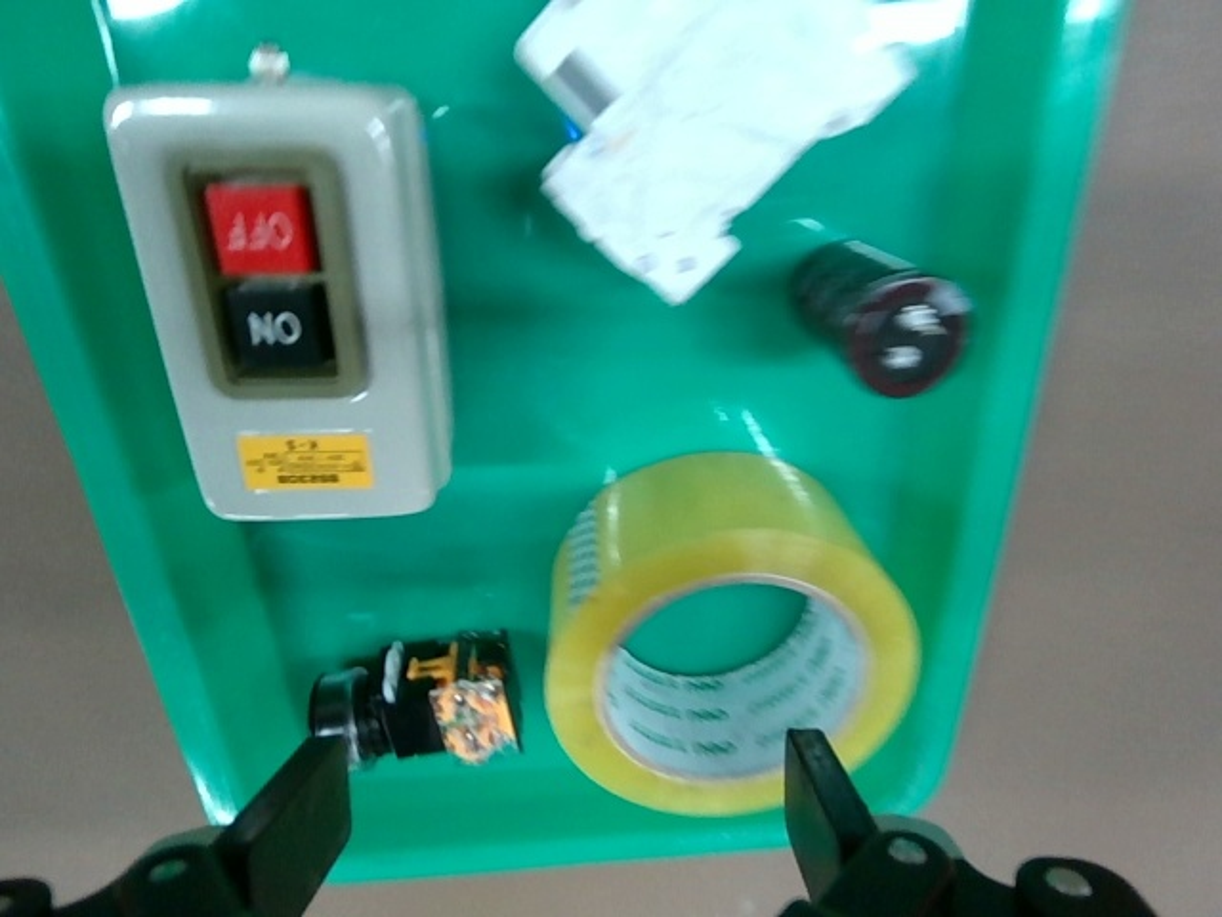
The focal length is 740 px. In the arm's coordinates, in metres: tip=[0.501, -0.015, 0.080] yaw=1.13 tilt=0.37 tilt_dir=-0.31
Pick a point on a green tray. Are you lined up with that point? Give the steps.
Green tray: pixel (497, 497)
Where the gripper would land: (570, 606)
Error right in the image ≈ -0.023 m
Error up in the image ≈ 0.013 m
Image right, in the arm's axes = (cos(yaw), sin(yaw)) = (cos(1.13), sin(1.13)) = (0.427, 0.904)
Image up, in the arm's axes = (-sin(yaw), cos(yaw)) = (-0.904, 0.427)
Move = error right * image right + error up * image up = -0.023 * (0.427, 0.904) + 0.013 * (-0.904, 0.427) = (-0.022, -0.015) m
Target = tip + move = (0.501, -0.015) + (-0.022, -0.015) = (0.479, -0.030) m
Length of the move = sqrt((-0.022)^2 + (-0.015)^2) = 0.027 m
Lined up (within 0.02 m)? 0.027 >= 0.02, so no
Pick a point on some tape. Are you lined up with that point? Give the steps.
Tape: pixel (716, 514)
Where the gripper would land: (570, 606)
Error right in the image ≈ 0.043 m
Error up in the image ≈ 0.025 m
Image right, in the arm's axes = (cos(yaw), sin(yaw)) = (cos(1.13), sin(1.13)) = (0.427, 0.904)
Image up, in the arm's axes = (-sin(yaw), cos(yaw)) = (-0.904, 0.427)
Move = error right * image right + error up * image up = 0.043 * (0.427, 0.904) + 0.025 * (-0.904, 0.427) = (-0.004, 0.050) m
Target = tip + move = (0.501, -0.015) + (-0.004, 0.050) = (0.497, 0.035) m
Length of the move = sqrt((-0.004)^2 + 0.050^2) = 0.050 m
Lined up (within 0.02 m)? 0.050 >= 0.02, so no
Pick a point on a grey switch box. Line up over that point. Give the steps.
Grey switch box: pixel (287, 308)
Where the gripper would land: (570, 606)
Error right in the image ≈ -0.056 m
Error up in the image ≈ 0.091 m
Image right, in the arm's axes = (cos(yaw), sin(yaw)) = (cos(1.13), sin(1.13)) = (0.427, 0.904)
Image up, in the arm's axes = (-sin(yaw), cos(yaw)) = (-0.904, 0.427)
Move = error right * image right + error up * image up = -0.056 * (0.427, 0.904) + 0.091 * (-0.904, 0.427) = (-0.106, -0.012) m
Target = tip + move = (0.501, -0.015) + (-0.106, -0.012) = (0.395, -0.027) m
Length of the move = sqrt((-0.106)^2 + (-0.012)^2) = 0.107 m
Lined up before the move (within 0.02 m)? 0.107 >= 0.02, so no
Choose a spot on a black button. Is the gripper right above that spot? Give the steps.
Black button: pixel (883, 316)
Where the gripper would land: (570, 606)
Error right in the image ≈ 0.077 m
Error up in the image ≈ 0.083 m
Image right, in the arm's axes = (cos(yaw), sin(yaw)) = (cos(1.13), sin(1.13)) = (0.427, 0.904)
Image up, in the arm's axes = (-sin(yaw), cos(yaw)) = (-0.904, 0.427)
Move = error right * image right + error up * image up = 0.077 * (0.427, 0.904) + 0.083 * (-0.904, 0.427) = (-0.042, 0.105) m
Target = tip + move = (0.501, -0.015) + (-0.042, 0.105) = (0.459, 0.090) m
Length of the move = sqrt((-0.042)^2 + 0.105^2) = 0.113 m
Lined up (within 0.02 m)? 0.113 >= 0.02, so no
